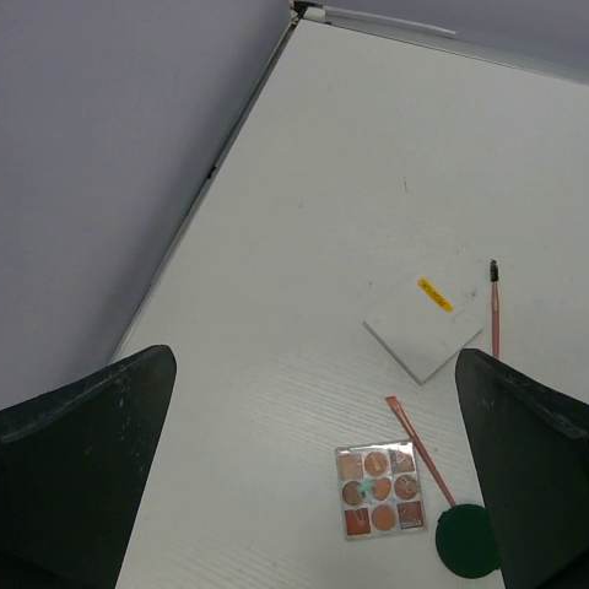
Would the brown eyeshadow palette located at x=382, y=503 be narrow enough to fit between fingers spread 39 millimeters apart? No
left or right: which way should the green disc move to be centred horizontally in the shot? Left
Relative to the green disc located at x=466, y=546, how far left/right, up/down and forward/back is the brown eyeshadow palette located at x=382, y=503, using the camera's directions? 63 millimeters to the left / 27 millimeters up / 14 millimeters forward
